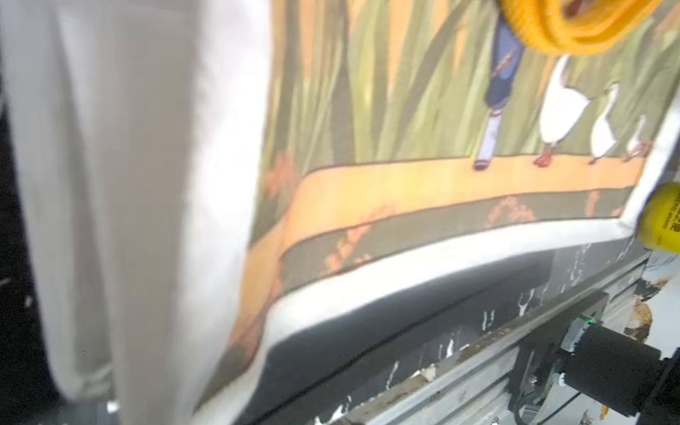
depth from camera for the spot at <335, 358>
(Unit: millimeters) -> 170 mm
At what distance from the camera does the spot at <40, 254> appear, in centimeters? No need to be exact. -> 8 cm
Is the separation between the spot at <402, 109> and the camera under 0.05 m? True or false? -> False
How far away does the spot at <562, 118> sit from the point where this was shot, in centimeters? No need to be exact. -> 18 cm
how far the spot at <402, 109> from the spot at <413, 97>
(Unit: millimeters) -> 5 mm
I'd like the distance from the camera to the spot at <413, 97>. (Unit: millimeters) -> 114 mm
